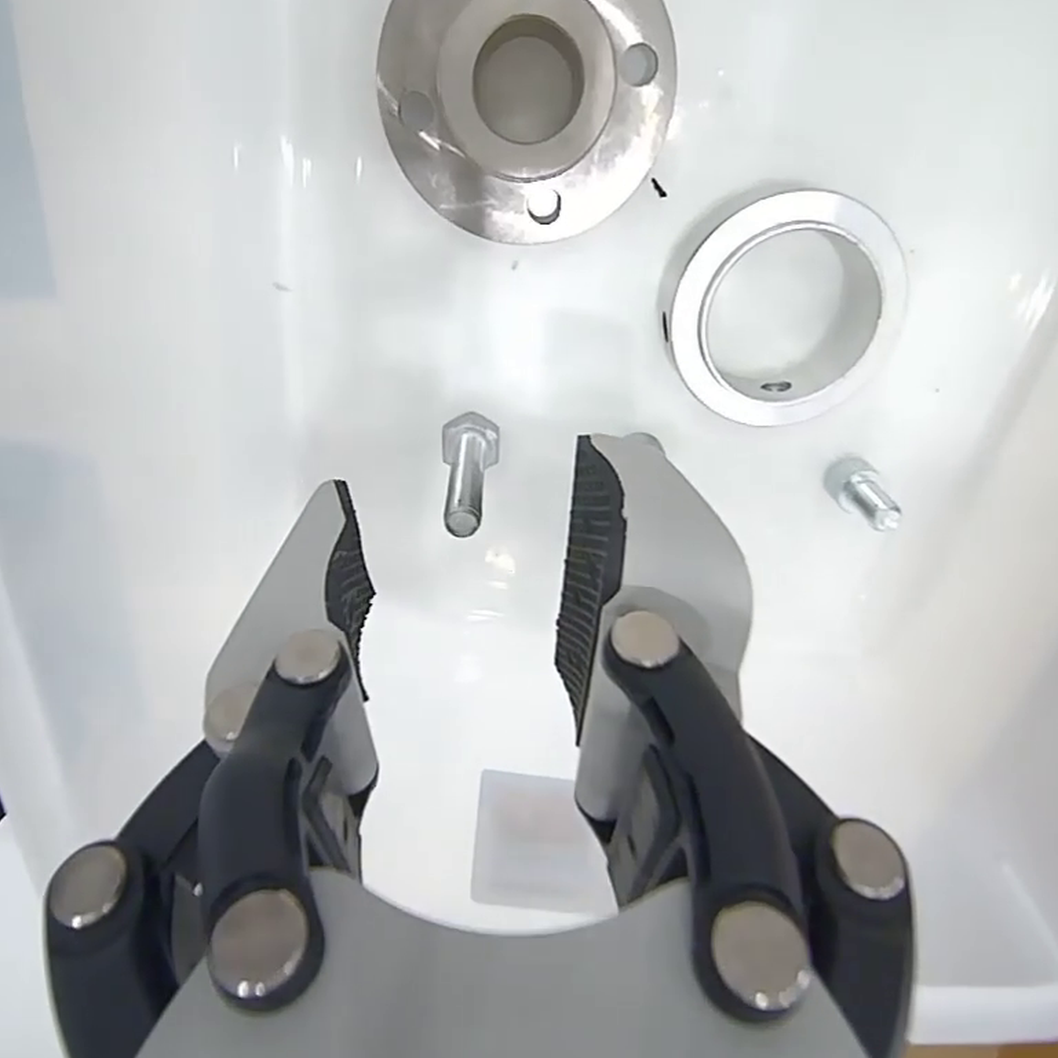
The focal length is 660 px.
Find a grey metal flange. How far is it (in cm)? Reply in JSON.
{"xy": [528, 75], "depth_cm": 11.0}
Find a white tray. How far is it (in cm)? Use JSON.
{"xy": [1049, 564], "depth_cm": 17.8}
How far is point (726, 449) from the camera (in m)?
0.164
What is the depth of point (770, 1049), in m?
0.051
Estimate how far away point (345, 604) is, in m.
0.104
